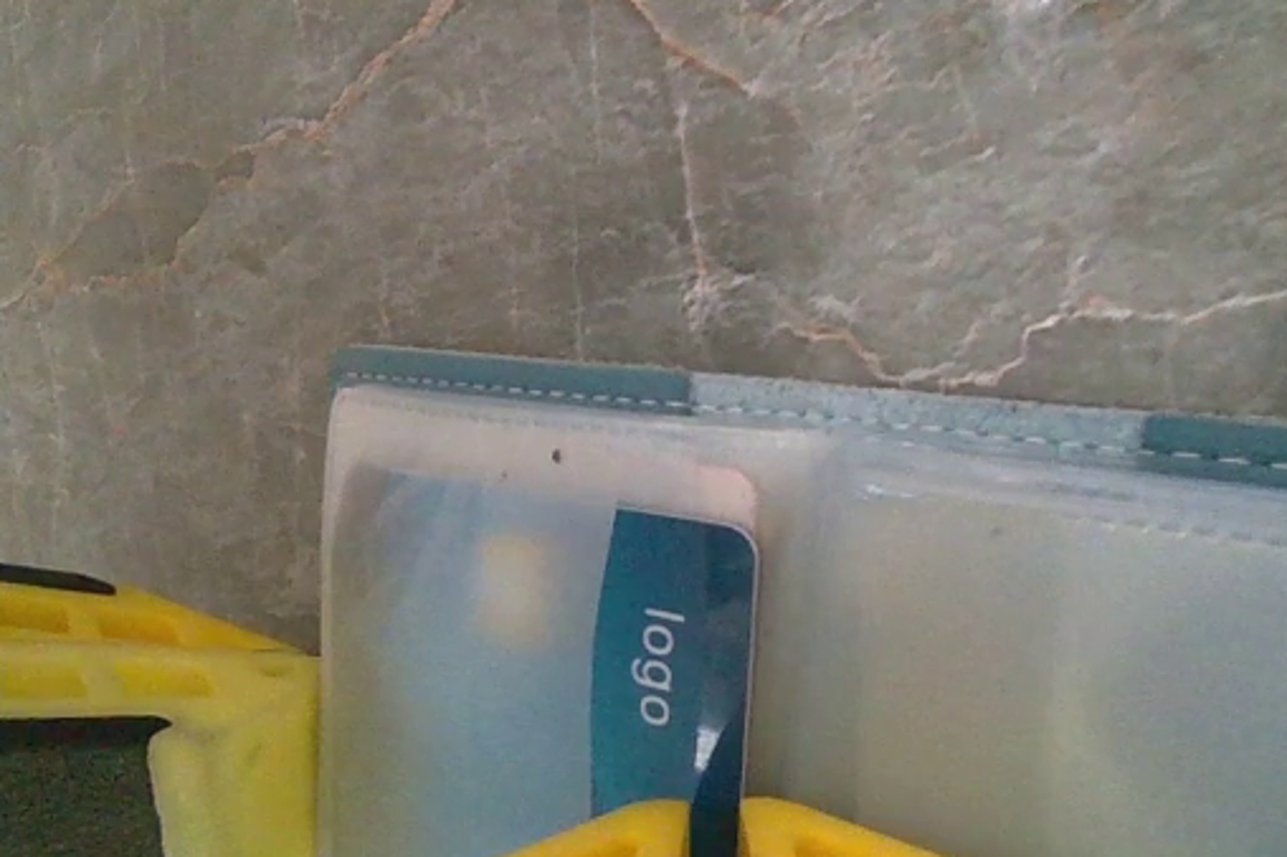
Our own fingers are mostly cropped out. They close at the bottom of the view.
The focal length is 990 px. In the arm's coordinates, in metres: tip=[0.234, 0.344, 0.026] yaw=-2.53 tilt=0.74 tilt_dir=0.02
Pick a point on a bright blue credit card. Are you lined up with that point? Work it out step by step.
Bright blue credit card: pixel (670, 688)
Where the gripper would land, going straight down: (769, 812)
Gap right in the picture: about -0.005 m
Gap up in the picture: about 0.013 m
Picture right, in the arm's axes = (cos(yaw), sin(yaw)) = (cos(-2.53), sin(-2.53)) = (-0.819, -0.574)
Picture up, in the arm's axes = (-sin(yaw), cos(yaw)) = (0.574, -0.819)
Move = gap right * picture right + gap up * picture up = -0.005 * (-0.819, -0.574) + 0.013 * (0.574, -0.819) = (0.012, -0.008) m
New position = tip + move = (0.234, 0.344) + (0.012, -0.008) = (0.246, 0.336) m
Length of the move = sqrt(0.012^2 + (-0.008)^2) = 0.014 m
Lined up (within 0.02 m)? 0.014 < 0.02, so yes
